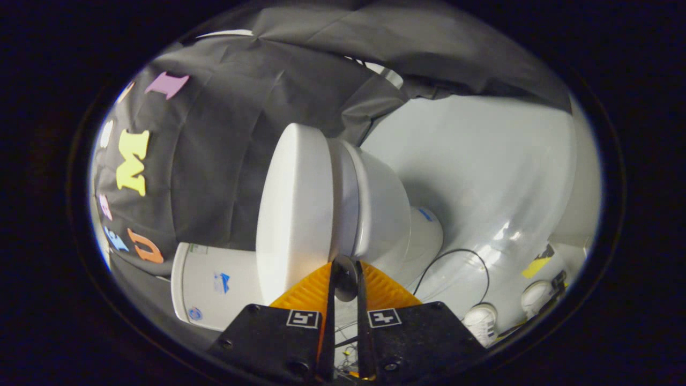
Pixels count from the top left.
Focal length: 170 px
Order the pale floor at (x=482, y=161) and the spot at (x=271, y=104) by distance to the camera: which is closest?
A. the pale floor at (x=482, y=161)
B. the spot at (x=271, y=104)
A
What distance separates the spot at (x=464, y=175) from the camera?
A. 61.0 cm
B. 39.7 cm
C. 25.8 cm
B
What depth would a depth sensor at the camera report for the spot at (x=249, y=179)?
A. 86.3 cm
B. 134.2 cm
A
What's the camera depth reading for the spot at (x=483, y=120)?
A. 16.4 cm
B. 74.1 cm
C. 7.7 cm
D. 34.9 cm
D
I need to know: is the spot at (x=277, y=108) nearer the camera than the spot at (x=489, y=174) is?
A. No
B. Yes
A
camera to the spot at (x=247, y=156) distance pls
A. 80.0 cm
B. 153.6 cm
A
